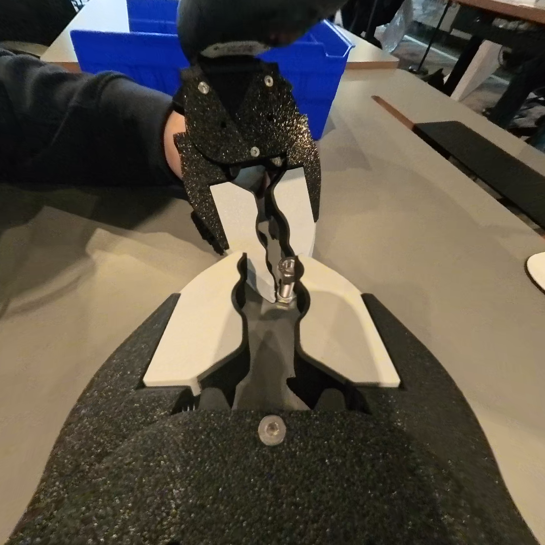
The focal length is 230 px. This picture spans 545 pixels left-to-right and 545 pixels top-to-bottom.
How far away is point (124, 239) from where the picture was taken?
207mm

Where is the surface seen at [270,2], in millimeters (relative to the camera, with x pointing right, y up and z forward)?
(-1, 82, 69)

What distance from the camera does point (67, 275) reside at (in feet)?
0.600

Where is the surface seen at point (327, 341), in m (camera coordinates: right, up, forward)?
(0.017, -0.022, 0.073)

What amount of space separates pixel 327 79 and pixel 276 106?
0.595 feet

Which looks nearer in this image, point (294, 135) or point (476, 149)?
point (294, 135)

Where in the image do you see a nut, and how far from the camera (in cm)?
(287, 264), 15.2 cm

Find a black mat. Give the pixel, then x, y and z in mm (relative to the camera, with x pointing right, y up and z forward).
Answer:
(486, 159), at (314, 166, 335)

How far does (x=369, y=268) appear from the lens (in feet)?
0.683

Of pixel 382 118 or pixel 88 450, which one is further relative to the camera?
pixel 382 118

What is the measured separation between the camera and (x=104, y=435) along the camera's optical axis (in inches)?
2.01

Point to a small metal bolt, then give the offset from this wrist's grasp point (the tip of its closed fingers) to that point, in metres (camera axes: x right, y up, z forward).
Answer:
[285,281], offset (0.009, -0.016, 0.009)

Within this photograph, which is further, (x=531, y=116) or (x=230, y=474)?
(x=531, y=116)

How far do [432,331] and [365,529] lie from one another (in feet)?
0.581

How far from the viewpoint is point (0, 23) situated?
0.779m

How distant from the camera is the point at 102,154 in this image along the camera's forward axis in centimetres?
20.2

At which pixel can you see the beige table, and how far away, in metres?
(413, 265), 0.213 metres

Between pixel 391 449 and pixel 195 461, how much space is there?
1.51 inches

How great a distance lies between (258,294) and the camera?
0.185 m

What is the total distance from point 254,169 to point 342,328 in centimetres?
13.3

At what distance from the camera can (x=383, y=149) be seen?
33.3cm
